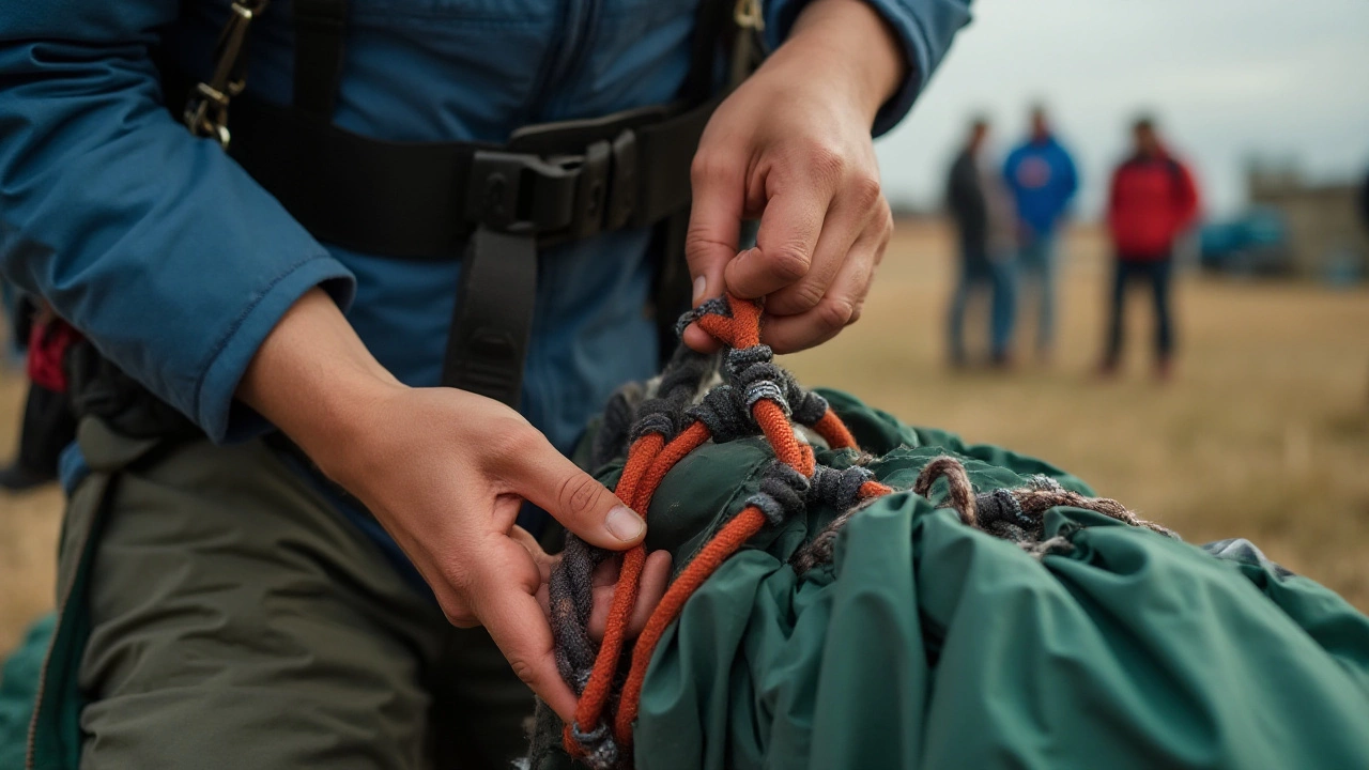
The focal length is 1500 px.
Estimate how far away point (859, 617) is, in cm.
56.5
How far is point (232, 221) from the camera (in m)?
0.761
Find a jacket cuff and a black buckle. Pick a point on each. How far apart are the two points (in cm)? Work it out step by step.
Jacket cuff: at (252, 337), depth: about 74.2 cm
Black buckle: at (555, 190), depth: about 83.8 cm
Difference across the image: about 16.5 cm
Depth difference = 83.8 - 74.2 = 9.6 cm
Straight-line distance = sqrt(difference across the image^2 + depth difference^2) = sqrt(16.5^2 + 9.6^2) = 19.1 cm
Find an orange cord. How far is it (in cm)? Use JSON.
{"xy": [710, 556], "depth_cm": 63.4}
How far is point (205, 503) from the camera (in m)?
0.840
